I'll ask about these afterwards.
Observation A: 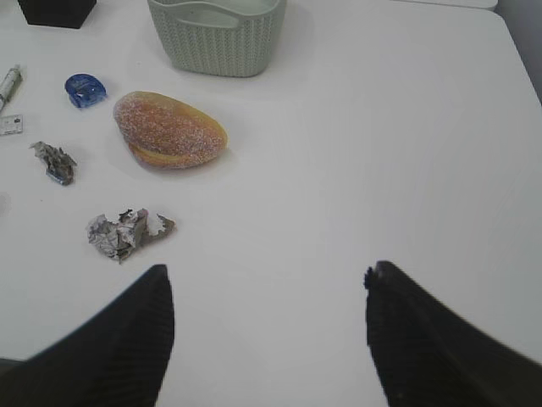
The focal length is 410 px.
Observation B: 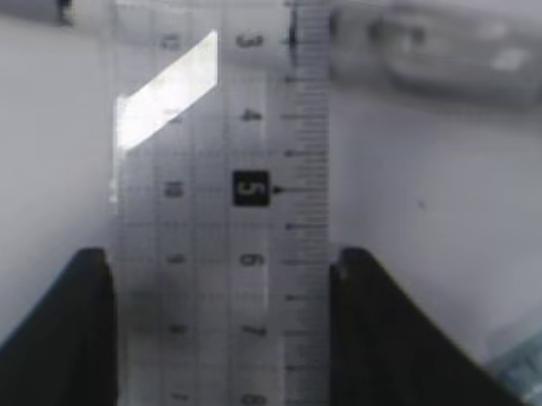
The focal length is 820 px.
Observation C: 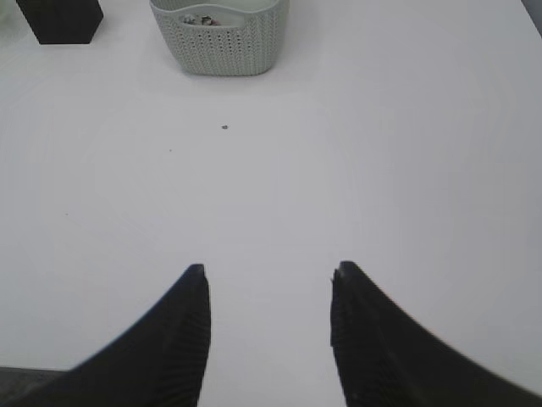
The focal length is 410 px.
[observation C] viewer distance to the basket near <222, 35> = 45.4 centimetres
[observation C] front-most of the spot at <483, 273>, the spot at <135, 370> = The spot at <135, 370>
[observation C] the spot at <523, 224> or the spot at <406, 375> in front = The spot at <406, 375>
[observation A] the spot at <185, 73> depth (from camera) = 51.7 centimetres
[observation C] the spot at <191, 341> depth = 9.4 centimetres
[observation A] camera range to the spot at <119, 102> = 40.4 centimetres
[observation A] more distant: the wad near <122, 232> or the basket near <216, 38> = The basket
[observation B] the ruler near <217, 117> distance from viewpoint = 11.3 centimetres
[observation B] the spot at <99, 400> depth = 10.5 centimetres
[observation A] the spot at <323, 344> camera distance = 32.8 centimetres
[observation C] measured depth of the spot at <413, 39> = 53.2 centimetres
